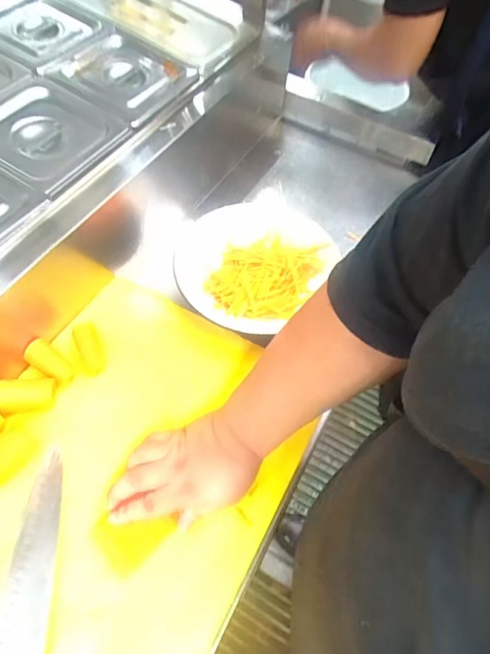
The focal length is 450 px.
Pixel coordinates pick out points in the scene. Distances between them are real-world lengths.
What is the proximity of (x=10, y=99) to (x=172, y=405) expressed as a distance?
1.606 feet

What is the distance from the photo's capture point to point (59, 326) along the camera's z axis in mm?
605

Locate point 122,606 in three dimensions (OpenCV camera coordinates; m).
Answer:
(-0.124, 0.282, 0.455)

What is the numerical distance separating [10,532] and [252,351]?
0.34 m

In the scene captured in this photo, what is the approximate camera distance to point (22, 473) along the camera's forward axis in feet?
1.60

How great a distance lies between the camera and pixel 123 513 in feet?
1.50

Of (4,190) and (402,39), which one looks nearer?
(4,190)

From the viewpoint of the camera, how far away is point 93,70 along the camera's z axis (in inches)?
27.67

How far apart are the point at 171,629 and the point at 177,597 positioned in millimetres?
28

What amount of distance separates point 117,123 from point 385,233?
1.484ft

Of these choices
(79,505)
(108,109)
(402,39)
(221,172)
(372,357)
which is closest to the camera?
(372,357)

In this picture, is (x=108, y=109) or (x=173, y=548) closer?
(x=173, y=548)

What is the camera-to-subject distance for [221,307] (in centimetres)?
63.9

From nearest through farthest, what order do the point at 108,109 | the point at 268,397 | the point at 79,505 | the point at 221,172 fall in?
the point at 268,397 → the point at 79,505 → the point at 108,109 → the point at 221,172

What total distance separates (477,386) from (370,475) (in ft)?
0.44

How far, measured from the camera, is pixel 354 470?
33.8 centimetres

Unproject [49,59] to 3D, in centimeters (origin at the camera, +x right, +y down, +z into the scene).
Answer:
(-30.1, -41.2, 69.1)

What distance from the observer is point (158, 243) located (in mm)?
853

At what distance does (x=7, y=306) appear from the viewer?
22.29 inches

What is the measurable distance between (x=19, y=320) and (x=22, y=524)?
24.6cm

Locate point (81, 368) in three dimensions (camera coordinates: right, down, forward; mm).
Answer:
(-203, 52, 557)

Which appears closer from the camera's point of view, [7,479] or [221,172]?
[7,479]

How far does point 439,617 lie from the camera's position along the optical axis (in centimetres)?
20.8
